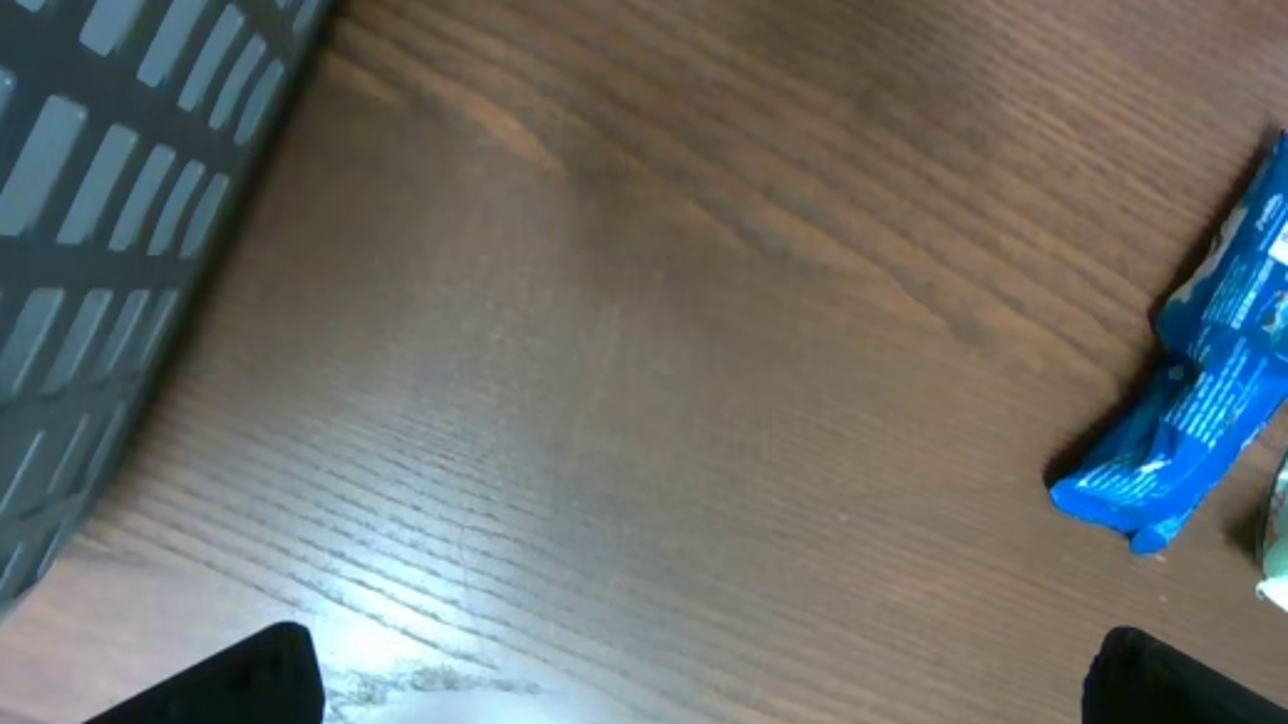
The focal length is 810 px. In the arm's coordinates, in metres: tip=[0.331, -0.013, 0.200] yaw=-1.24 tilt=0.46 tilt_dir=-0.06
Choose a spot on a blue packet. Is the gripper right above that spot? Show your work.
Blue packet: at (1242, 318)
Spot straight below the gripper: (586, 459)
Offset right in the image ≈ 0.241 m
Offset up in the image ≈ 0.056 m
Image right, in the arm's axes = (cos(yaw), sin(yaw)) = (cos(-1.24), sin(-1.24)) = (0.325, -0.946)
Image up, in the arm's axes = (-sin(yaw), cos(yaw)) = (0.946, 0.325)
Move = offset right · image right + offset up · image up = 0.241 · (0.325, -0.946) + 0.056 · (0.946, 0.325) = (0.131, -0.210) m
Target = tip + move = (0.331, -0.013) + (0.131, -0.210) = (0.462, -0.223) m
Distance to move = √(0.131² + (-0.210)²) = 0.248 m
Lined up (within 0.02 m)? 0.248 ≥ 0.02, so no
